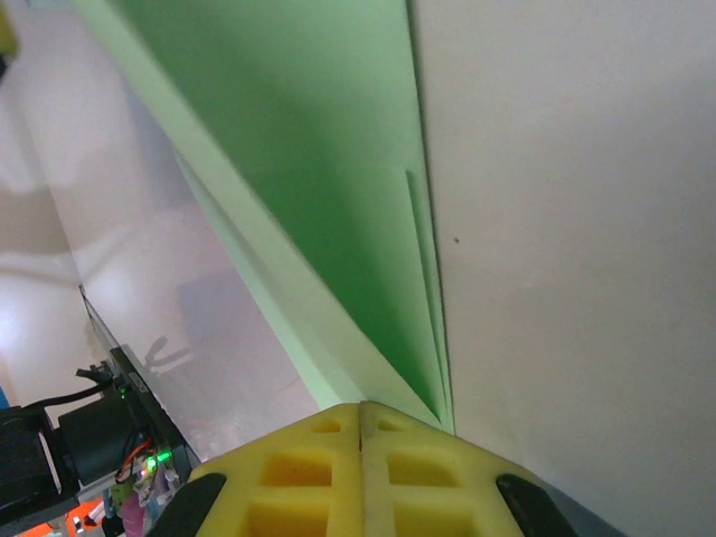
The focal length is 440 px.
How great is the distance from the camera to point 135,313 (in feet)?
1.010

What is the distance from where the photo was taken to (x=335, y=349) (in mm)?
97

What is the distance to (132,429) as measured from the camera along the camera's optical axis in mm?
367

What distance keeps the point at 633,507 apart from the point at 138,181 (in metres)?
0.201

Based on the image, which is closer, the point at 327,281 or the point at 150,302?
the point at 327,281

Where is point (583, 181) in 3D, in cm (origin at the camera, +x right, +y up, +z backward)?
(2.4, 0.9, -4.6)

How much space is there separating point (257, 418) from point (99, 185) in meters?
0.195

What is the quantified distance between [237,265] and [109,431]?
31.4cm

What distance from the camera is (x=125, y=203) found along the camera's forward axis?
22.5cm

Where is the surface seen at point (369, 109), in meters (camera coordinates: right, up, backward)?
(0.002, 0.023, -0.064)

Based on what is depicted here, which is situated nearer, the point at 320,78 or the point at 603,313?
the point at 603,313

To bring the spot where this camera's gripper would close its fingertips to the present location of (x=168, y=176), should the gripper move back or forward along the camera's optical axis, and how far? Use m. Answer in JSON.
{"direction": "forward", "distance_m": 0.063}

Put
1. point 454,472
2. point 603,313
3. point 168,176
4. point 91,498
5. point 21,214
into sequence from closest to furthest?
point 603,313, point 454,472, point 168,176, point 91,498, point 21,214

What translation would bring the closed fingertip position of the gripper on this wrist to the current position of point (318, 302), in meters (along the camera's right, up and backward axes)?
(-0.009, 0.026, 0.000)

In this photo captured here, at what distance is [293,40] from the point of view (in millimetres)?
71

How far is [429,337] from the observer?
0.071 metres

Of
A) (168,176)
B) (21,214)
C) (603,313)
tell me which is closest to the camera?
(603,313)

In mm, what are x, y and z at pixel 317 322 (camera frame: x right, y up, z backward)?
(-9, -12, -99)

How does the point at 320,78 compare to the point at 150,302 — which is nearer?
the point at 320,78

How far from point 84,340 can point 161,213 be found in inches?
22.24

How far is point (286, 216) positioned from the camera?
0.091 meters

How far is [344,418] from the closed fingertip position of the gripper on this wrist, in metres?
0.014

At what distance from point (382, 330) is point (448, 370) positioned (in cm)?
1.5

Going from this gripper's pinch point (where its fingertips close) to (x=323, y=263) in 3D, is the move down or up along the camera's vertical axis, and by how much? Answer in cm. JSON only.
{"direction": "up", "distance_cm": 3.5}

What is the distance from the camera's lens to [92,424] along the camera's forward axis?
1.165 feet

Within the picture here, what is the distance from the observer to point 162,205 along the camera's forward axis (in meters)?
0.174
